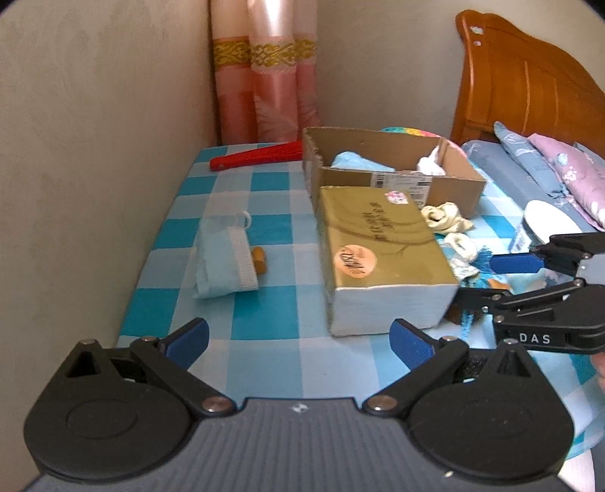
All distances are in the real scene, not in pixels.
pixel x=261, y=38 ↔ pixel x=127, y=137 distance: 361 mm
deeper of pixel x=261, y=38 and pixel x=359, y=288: Pixel x=261, y=38
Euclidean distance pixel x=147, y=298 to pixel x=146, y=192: 124 mm
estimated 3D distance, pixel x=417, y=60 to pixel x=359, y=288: 1200 mm
